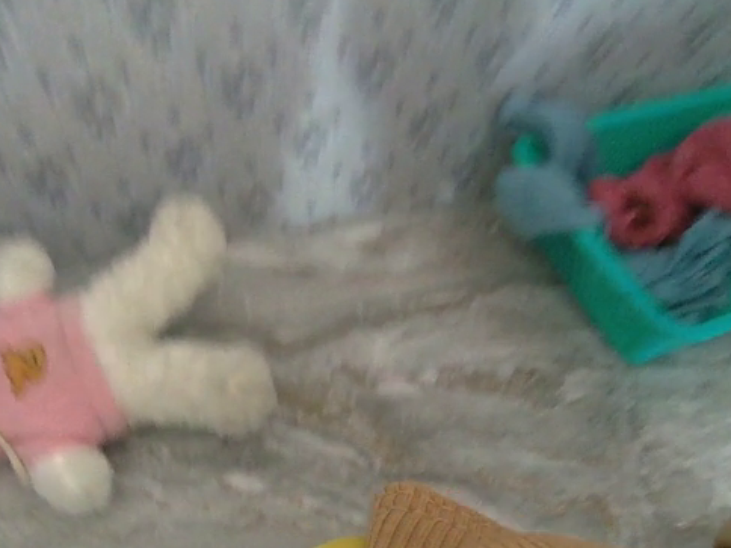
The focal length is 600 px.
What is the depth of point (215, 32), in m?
0.449
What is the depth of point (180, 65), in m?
0.462
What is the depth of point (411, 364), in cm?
55.0
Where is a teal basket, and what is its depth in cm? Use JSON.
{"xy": [638, 130], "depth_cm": 61.9}
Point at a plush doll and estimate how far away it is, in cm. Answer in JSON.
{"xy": [37, 385], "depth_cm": 42.3}
